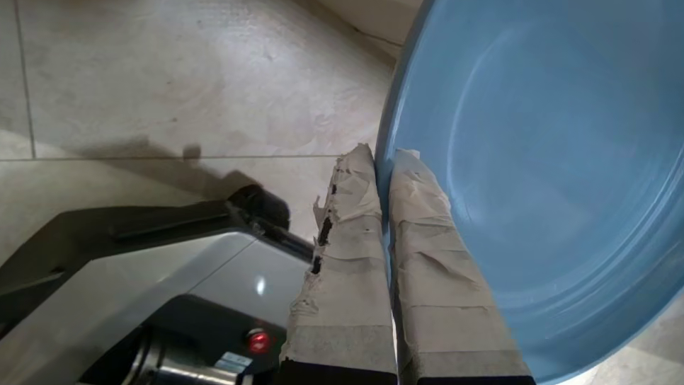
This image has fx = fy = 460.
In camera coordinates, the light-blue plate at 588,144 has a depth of 19 cm.
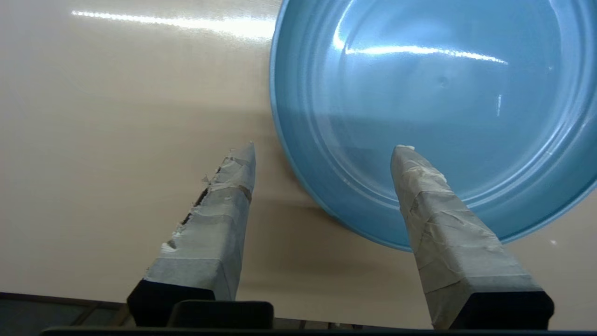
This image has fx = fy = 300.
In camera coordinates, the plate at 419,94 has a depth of 18 cm.
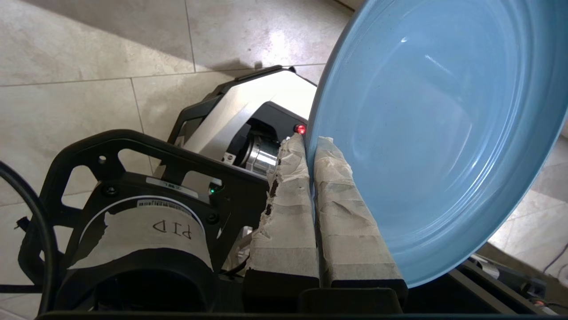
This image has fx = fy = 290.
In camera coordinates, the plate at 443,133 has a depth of 20 cm.
